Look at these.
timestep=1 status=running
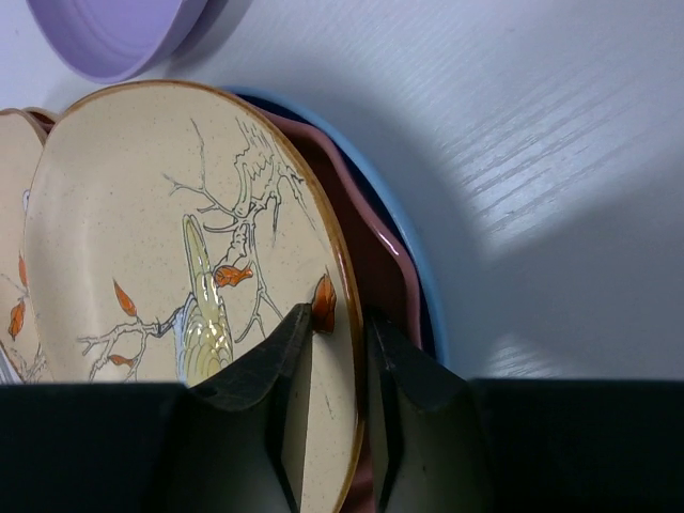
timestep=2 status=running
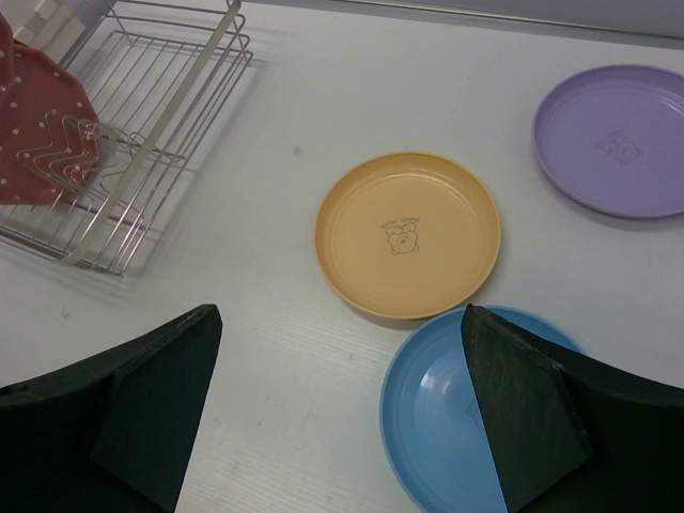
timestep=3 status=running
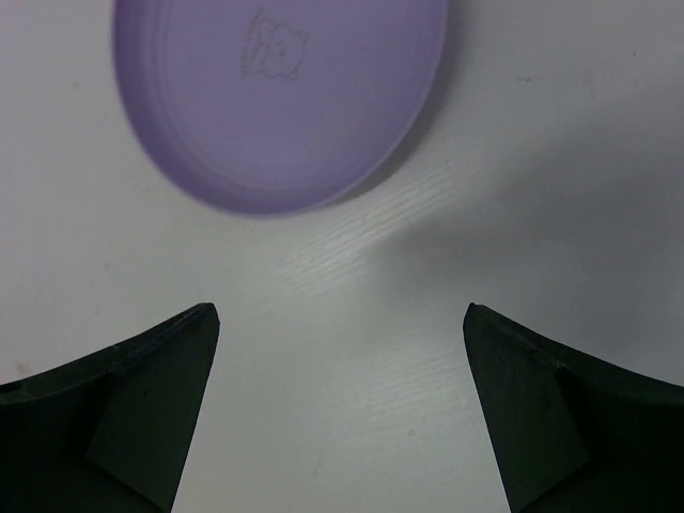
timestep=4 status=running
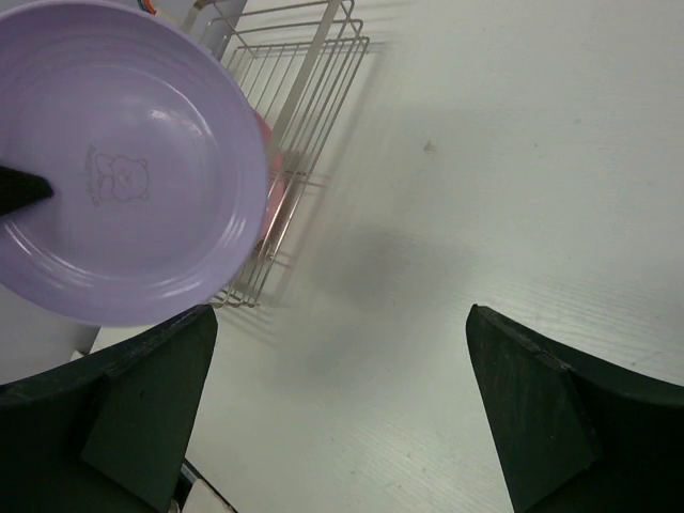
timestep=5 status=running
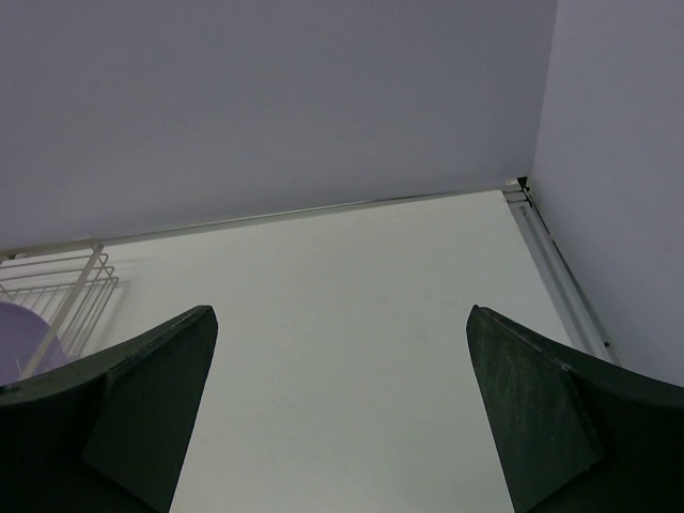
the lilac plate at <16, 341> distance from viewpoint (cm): 66.1
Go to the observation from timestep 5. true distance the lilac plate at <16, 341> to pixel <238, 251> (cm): 38.3
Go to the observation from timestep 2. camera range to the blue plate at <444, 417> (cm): 38.8
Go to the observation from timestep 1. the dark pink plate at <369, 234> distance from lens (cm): 12.5
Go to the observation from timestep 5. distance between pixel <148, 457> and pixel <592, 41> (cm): 65.9
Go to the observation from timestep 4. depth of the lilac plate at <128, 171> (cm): 27.1
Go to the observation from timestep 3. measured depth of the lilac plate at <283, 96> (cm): 24.5
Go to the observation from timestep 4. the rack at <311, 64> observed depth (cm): 44.2
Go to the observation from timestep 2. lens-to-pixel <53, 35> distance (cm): 61.6
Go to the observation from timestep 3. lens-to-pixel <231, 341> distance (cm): 28.2
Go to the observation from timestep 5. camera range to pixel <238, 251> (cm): 81.7
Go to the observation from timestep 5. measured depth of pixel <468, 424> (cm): 50.8
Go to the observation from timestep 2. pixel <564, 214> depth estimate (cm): 44.5
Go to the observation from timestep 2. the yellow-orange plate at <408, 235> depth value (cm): 46.6
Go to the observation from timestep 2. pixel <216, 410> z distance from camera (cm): 43.4
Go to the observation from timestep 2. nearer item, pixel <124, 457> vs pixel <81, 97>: pixel <124, 457>
